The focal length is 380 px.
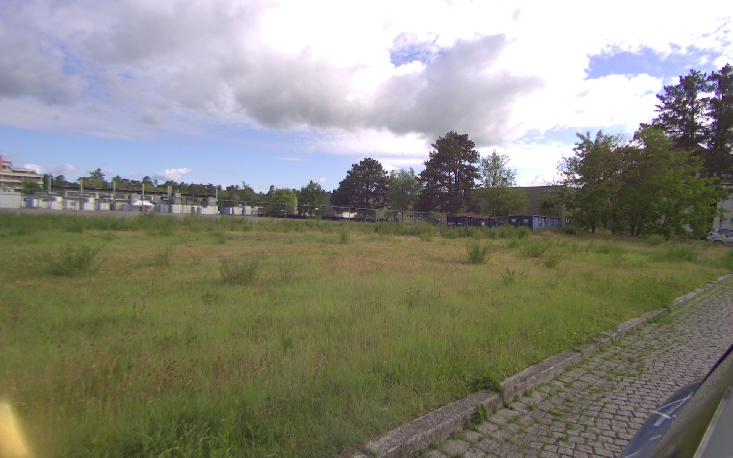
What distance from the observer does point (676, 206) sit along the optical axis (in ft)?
102

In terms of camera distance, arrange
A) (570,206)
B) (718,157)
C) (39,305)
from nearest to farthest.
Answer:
1. (39,305)
2. (570,206)
3. (718,157)

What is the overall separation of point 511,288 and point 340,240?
35.5ft

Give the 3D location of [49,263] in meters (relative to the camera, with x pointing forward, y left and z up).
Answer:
(8.69, 7.16, -0.87)

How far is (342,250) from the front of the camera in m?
14.3

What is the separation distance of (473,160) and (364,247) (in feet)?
222

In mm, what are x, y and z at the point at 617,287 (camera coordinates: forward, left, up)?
(7781, -5257, -1240)

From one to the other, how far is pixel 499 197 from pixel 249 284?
2723 inches

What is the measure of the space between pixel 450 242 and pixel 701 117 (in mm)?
47362

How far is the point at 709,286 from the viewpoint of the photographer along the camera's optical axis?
9557mm

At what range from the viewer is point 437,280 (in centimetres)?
839

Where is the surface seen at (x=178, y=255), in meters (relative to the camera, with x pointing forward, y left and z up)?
(11.06, 5.33, -0.86)

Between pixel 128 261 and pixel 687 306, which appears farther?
pixel 128 261

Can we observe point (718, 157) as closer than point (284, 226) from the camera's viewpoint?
No

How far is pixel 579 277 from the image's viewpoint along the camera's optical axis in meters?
9.63

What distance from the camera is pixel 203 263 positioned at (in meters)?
9.79

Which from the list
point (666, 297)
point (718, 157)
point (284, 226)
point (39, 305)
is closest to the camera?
point (39, 305)

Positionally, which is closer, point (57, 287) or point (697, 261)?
point (57, 287)

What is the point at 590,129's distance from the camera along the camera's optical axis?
3752 cm

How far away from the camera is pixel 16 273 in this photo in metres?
7.22

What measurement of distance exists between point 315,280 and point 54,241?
386 inches

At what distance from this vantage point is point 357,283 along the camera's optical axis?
7733 millimetres

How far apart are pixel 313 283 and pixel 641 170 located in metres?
42.0
